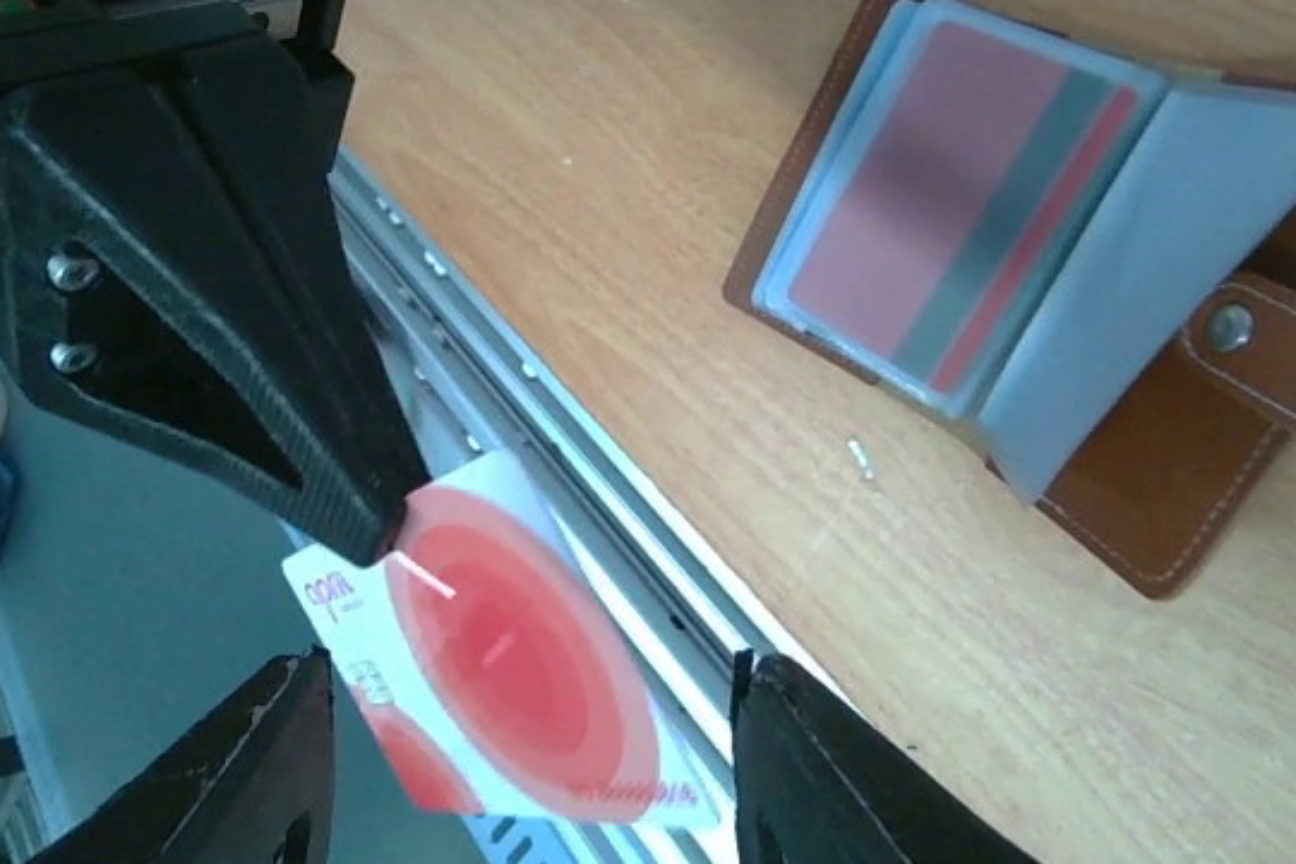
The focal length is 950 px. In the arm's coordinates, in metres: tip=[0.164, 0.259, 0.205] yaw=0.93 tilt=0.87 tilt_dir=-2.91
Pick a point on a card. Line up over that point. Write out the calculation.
Card: pixel (488, 668)
Going straight down, the gripper lands at: (1053, 538)
Error right in the image ≈ -0.030 m
Error up in the image ≈ -0.006 m
Image right, in the arm's axes = (cos(yaw), sin(yaw)) = (cos(0.93), sin(0.93)) = (0.598, 0.802)
Image up, in the arm's axes = (-sin(yaw), cos(yaw)) = (-0.802, 0.598)
Move = error right × image right + error up × image up = -0.030 × (0.598, 0.802) + (-0.006) × (-0.802, 0.598) = (-0.013, -0.028) m
Target = tip + move = (0.164, 0.259) + (-0.013, -0.028) = (0.151, 0.231) m
Distance to move = √((-0.013)² + (-0.028)²) = 0.031 m
Lined up before the move (within 0.02 m)? 0.031 ≥ 0.02, so no
